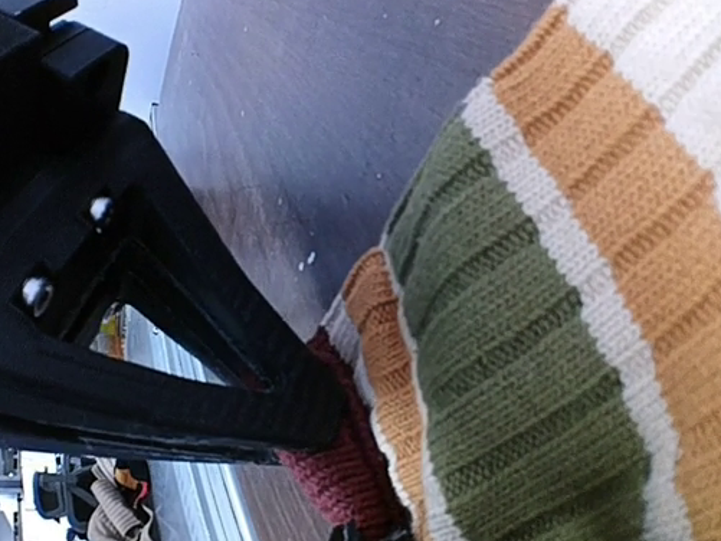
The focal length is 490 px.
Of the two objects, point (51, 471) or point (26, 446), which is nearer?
point (26, 446)

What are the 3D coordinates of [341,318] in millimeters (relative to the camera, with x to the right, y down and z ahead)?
(-4, 11, 108)

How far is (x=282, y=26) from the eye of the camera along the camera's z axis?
170 mm

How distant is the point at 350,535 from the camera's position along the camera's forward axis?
8.3cm

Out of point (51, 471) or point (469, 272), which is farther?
point (51, 471)

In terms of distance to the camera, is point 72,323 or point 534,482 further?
point 72,323

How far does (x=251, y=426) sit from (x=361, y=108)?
78 millimetres

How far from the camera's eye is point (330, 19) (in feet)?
0.44

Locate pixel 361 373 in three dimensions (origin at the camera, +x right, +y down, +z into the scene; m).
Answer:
(0.000, 0.021, 0.100)

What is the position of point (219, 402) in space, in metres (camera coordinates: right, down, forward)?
(-0.026, 0.024, 0.084)

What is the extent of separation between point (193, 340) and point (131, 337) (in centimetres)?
60.7

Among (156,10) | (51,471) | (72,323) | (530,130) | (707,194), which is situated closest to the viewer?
(707,194)

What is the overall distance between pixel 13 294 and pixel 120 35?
57.7 cm

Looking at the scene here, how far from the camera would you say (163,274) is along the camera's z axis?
10.6 cm

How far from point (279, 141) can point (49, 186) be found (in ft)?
0.31

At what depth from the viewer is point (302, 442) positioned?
92mm

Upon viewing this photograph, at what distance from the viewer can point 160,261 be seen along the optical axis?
103mm

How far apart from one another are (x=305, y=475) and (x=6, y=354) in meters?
0.07

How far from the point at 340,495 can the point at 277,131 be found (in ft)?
0.40

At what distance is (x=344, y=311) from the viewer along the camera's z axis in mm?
108

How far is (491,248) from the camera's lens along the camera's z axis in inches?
2.72

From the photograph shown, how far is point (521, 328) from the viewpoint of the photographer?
0.07m

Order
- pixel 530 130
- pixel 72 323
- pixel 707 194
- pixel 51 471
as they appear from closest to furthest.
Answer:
pixel 707 194 < pixel 530 130 < pixel 72 323 < pixel 51 471
